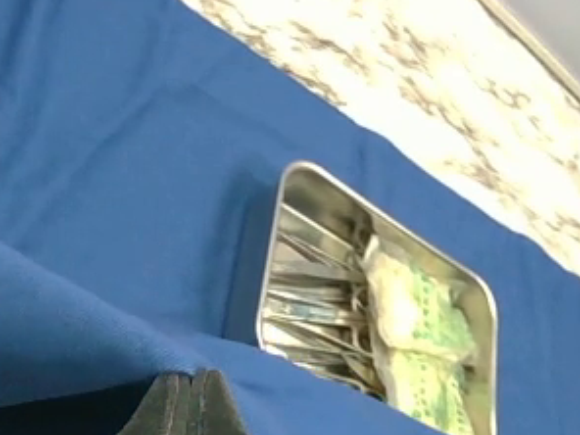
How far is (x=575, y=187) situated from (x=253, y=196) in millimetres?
528

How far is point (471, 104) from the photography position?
2.713ft

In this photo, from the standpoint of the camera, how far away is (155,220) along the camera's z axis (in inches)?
18.97

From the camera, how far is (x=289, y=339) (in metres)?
0.51

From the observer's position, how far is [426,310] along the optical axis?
0.57m

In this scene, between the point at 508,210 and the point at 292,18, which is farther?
the point at 508,210

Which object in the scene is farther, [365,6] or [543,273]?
[543,273]

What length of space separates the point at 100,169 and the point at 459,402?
1.057 feet

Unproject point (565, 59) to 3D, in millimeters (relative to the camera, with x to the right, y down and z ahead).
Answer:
(352, -200, 1036)

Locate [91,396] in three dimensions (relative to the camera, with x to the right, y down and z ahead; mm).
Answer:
(-48, 44, 180)

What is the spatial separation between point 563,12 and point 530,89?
115 mm

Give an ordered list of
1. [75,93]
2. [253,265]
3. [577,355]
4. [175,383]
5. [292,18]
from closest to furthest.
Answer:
1. [175,383]
2. [75,93]
3. [253,265]
4. [292,18]
5. [577,355]

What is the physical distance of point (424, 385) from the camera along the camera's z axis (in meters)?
0.56

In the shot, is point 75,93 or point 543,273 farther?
point 543,273

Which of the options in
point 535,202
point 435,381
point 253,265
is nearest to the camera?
point 253,265

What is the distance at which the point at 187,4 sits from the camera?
0.58 meters

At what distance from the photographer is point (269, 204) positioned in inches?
20.89

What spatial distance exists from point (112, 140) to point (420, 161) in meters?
0.33

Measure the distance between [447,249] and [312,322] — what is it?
21.1cm

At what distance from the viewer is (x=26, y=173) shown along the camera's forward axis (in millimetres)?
428

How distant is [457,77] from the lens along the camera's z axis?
82.7 cm

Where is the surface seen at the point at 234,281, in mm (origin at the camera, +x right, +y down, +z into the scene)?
(-37, 43, 507)

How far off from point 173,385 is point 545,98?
0.91 meters
